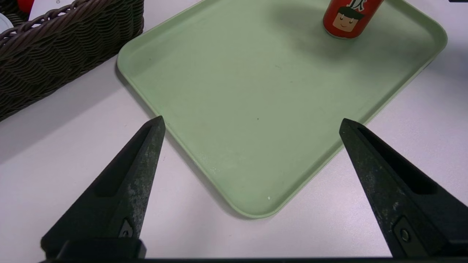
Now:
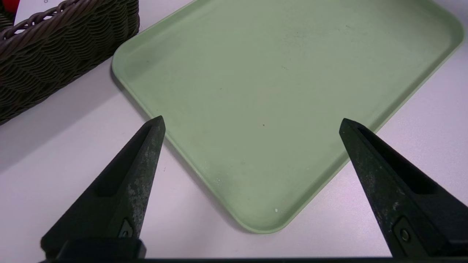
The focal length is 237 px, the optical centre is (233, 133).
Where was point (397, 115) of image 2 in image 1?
[384, 112]
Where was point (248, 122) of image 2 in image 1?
[244, 116]
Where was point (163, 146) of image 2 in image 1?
[164, 140]
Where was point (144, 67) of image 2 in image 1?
[147, 64]
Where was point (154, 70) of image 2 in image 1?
[156, 67]
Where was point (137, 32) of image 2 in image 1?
[141, 32]
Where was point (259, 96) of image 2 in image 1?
[255, 92]
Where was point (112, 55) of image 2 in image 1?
[117, 53]
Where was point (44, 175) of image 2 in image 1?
[50, 163]
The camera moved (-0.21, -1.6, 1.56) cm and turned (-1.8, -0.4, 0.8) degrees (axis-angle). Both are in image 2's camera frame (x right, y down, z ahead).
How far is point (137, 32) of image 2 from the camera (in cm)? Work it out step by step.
Same point in image 1: (141, 32)
Lens distortion: small
With the camera's turn undone = (141, 32) rotated by (1.8, 0.4, -0.8) degrees = (140, 25)
Shift in y = 25 − 32 = -7 px, too small to triangulate
Depth ≈ 29.6 cm
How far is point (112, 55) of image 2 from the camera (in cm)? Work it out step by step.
Same point in image 1: (117, 53)
Lens distortion: small
With the camera's turn undone = (117, 53) rotated by (1.8, 0.4, -0.8) degrees = (117, 47)
Shift in y = 47 − 55 = -8 px, too small to triangulate
Depth ≈ 28.7 cm
